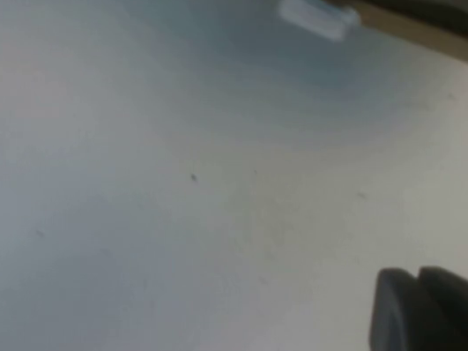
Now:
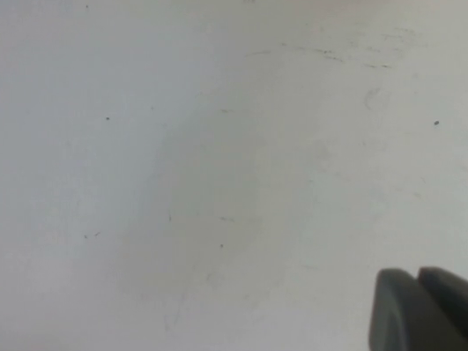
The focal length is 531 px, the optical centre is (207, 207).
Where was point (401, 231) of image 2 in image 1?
out of view
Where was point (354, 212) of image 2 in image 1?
out of view
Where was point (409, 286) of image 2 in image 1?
on the gripper
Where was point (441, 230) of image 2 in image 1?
out of view
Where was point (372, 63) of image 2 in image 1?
out of view
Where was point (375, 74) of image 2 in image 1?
out of view
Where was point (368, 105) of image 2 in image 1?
out of view
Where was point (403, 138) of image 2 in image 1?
out of view
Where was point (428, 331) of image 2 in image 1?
on the gripper
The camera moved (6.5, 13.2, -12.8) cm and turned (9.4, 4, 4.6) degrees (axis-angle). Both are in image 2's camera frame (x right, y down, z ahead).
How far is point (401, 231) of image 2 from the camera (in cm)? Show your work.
In image 1: out of view, so can't triangulate
Depth by eye ~ 39.6 cm
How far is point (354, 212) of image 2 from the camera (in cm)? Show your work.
In image 1: out of view, so can't triangulate
Depth by eye ~ 41.3 cm
